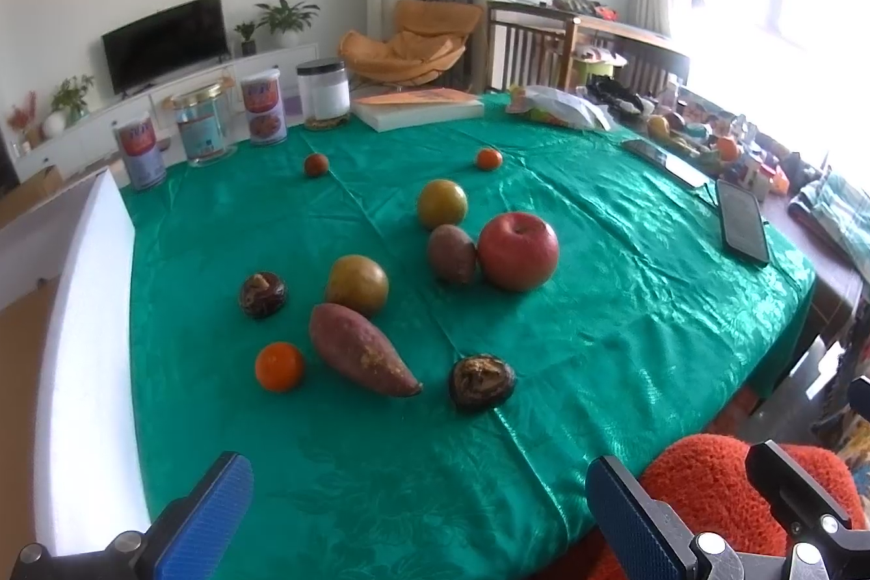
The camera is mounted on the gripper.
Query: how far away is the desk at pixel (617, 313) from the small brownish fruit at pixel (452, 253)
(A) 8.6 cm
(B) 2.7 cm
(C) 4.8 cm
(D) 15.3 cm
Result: D
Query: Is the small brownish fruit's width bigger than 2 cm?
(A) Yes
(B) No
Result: A
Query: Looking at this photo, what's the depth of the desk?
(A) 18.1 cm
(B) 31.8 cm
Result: B
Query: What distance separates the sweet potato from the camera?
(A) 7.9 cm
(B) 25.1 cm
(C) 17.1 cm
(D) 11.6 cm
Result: B
